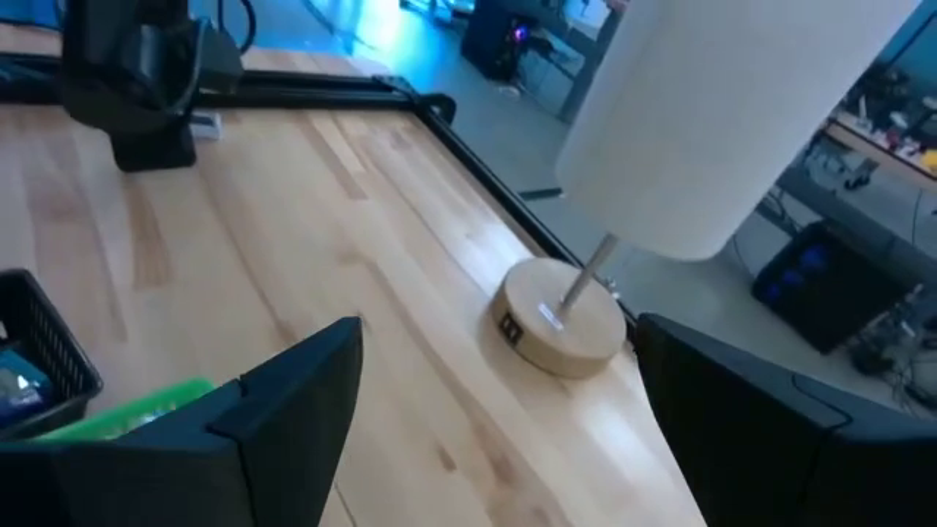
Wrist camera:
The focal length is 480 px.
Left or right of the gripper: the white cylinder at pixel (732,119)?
right

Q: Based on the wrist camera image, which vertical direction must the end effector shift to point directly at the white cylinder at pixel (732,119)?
Up, in the camera frame.

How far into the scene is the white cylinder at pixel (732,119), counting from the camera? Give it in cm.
The white cylinder at pixel (732,119) sits about 29.7 cm away.

